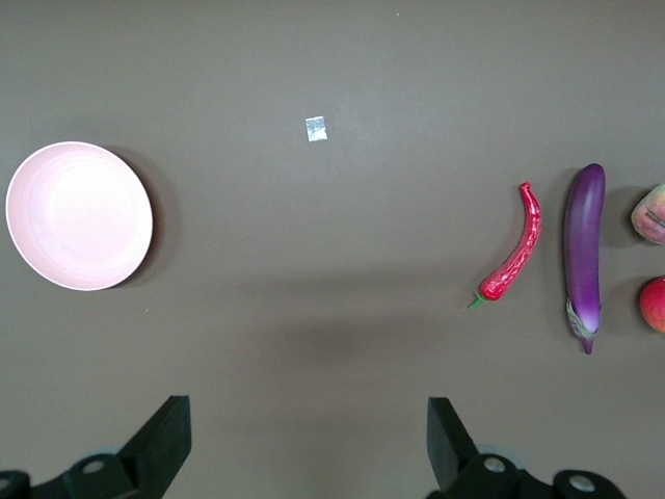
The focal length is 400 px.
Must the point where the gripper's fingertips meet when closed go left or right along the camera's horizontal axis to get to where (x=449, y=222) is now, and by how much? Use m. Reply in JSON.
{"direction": "right", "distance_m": 0.161}

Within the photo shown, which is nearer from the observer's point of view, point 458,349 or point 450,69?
point 450,69

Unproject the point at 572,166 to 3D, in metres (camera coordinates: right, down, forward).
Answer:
(0.306, -0.113, 0.518)

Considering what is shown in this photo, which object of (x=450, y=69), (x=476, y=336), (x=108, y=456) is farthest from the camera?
(x=476, y=336)

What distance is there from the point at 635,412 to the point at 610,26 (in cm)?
51.5

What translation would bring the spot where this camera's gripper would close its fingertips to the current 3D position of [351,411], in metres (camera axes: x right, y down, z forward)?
(0.034, 0.166, 0.420)

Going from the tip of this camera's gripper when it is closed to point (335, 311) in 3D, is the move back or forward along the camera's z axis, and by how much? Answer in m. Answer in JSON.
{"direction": "forward", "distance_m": 0.397}

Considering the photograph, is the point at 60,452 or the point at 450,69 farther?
the point at 60,452

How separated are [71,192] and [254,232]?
0.836ft

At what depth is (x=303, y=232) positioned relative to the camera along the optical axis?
0.546 metres

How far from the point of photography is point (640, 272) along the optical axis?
536 mm

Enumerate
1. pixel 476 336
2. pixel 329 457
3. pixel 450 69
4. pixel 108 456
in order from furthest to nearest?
pixel 329 457 > pixel 476 336 > pixel 450 69 > pixel 108 456

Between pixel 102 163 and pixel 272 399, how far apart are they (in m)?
0.402

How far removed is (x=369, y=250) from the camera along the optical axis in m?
0.545

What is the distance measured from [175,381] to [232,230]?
0.794 feet

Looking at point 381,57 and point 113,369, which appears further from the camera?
point 113,369

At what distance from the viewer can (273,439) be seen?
1.959 ft

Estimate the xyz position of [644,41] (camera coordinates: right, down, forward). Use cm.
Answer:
(37.7, -26.0, 48.9)

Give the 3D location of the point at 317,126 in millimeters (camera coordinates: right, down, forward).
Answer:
(-24, -166, 523)

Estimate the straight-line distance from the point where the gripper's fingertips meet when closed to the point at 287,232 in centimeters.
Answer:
39.7

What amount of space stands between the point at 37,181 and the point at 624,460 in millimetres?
909

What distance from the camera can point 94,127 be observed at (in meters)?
0.534

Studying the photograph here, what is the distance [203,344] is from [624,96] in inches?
25.51

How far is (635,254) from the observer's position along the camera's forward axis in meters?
0.533

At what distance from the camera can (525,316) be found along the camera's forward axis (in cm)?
55.2

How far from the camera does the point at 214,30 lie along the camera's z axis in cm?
50.9

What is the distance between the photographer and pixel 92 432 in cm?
61.0
